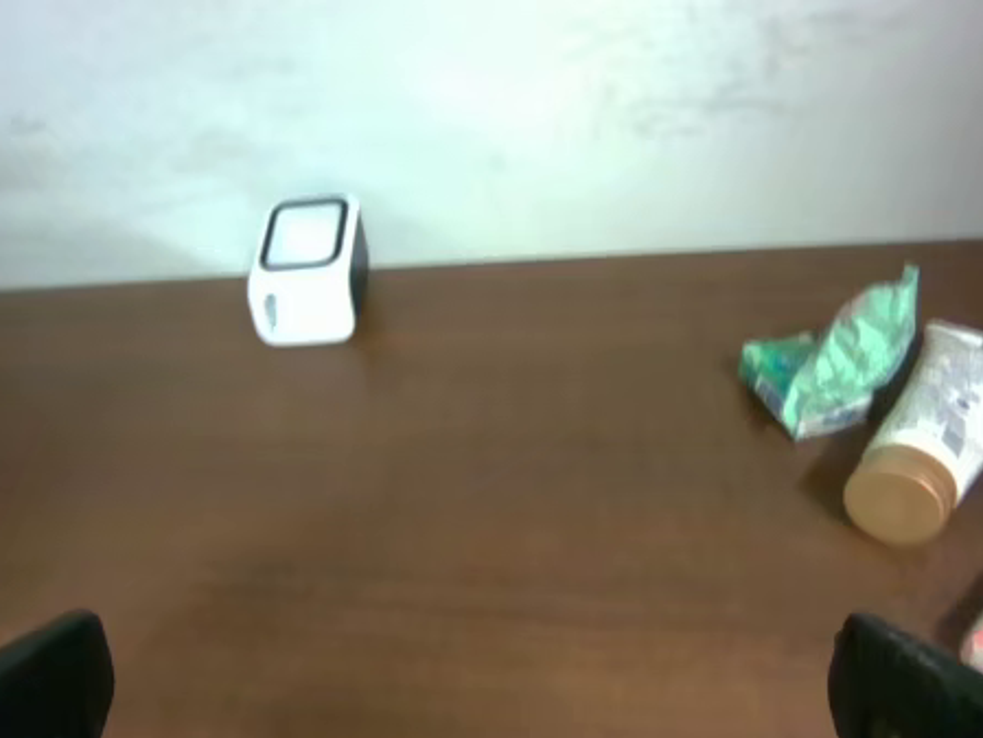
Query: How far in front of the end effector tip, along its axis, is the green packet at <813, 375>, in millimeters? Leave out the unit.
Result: 322
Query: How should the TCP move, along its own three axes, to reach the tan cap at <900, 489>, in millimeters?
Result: right: 227, down: 127, forward: 242
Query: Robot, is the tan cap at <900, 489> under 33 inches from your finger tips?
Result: yes
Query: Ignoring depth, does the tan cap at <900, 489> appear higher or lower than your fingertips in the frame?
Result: higher
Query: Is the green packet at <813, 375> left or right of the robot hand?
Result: right
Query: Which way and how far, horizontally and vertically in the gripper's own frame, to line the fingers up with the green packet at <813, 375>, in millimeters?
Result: right: 211, down: 97
